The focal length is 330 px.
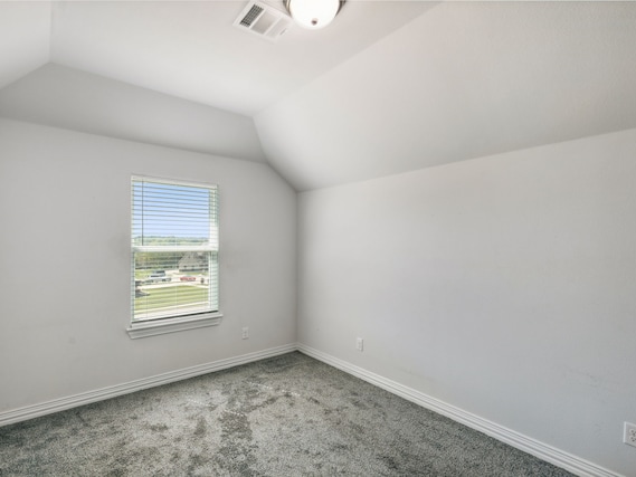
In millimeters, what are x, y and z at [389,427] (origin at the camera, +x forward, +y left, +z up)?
(2402, -511, -1361)

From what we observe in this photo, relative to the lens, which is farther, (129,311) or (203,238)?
(203,238)

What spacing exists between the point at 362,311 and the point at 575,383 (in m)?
1.68

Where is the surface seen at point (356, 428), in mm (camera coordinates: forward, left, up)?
(2372, -267, -1358)

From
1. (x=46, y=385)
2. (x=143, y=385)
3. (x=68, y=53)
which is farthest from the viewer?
(x=143, y=385)

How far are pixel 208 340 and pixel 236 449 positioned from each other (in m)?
1.41

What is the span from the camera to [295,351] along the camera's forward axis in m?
4.01

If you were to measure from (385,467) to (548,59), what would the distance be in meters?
2.44

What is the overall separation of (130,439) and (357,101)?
2860mm

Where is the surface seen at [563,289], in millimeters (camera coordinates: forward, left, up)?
(2082, -1496, -314)

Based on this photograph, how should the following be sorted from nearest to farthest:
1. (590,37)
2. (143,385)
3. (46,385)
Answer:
(590,37), (46,385), (143,385)

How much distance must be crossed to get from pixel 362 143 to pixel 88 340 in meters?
2.81

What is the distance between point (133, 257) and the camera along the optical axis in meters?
2.88

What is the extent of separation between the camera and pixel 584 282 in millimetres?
2010

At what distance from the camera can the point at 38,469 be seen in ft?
6.12

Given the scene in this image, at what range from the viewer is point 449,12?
172cm

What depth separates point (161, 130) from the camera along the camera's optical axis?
2.86m

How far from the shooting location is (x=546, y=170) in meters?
2.15

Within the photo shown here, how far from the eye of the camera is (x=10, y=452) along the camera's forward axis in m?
1.99

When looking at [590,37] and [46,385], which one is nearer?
[590,37]

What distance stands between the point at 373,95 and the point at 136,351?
2912 millimetres

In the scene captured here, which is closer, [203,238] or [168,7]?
[168,7]

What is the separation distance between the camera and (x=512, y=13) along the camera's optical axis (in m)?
1.63
